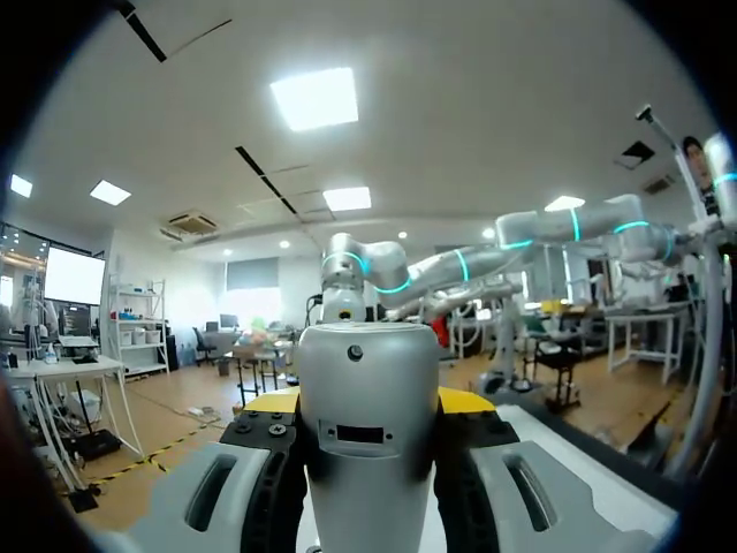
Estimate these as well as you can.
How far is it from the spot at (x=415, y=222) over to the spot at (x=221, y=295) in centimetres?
462
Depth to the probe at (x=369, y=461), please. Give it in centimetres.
7
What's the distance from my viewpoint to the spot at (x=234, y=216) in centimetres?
328
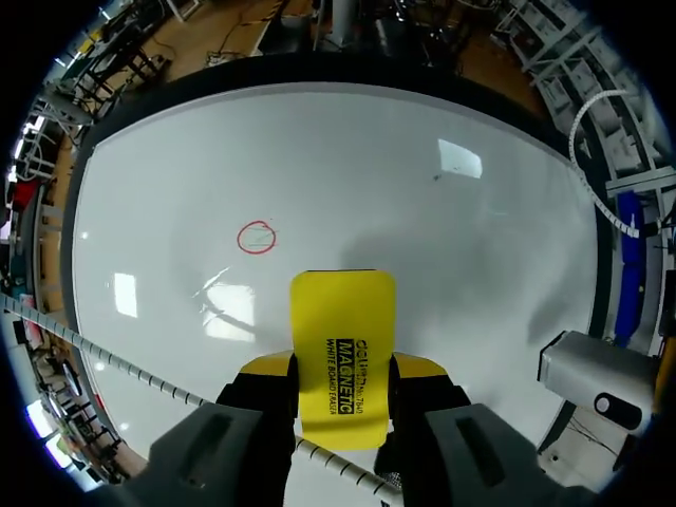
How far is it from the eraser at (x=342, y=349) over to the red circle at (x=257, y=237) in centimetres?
12
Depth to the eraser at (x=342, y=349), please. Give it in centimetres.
9
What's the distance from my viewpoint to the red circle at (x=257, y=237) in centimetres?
17
